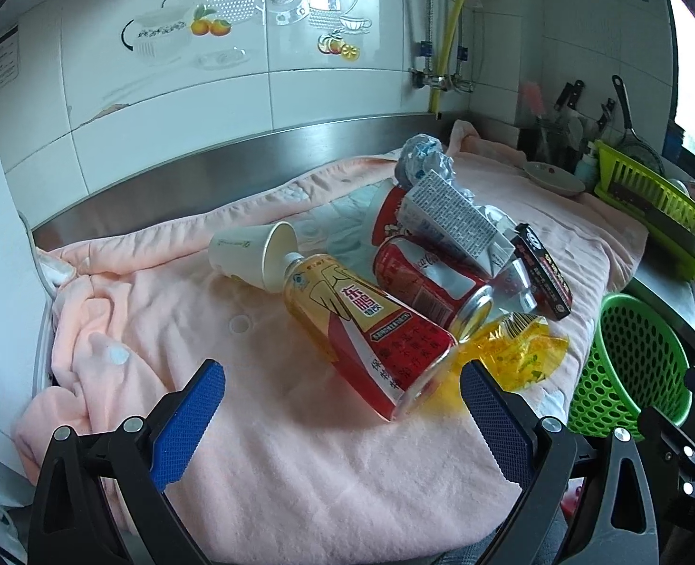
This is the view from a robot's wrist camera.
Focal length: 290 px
- distance from camera to the grey carton located at (x=455, y=215): 0.240 m
- the black box located at (x=545, y=272) distance from lens: 0.265 m
- estimated depth of the pink towel located at (x=293, y=472): 0.160 m
- distance from camera to the red cola can located at (x=431, y=282): 0.238 m
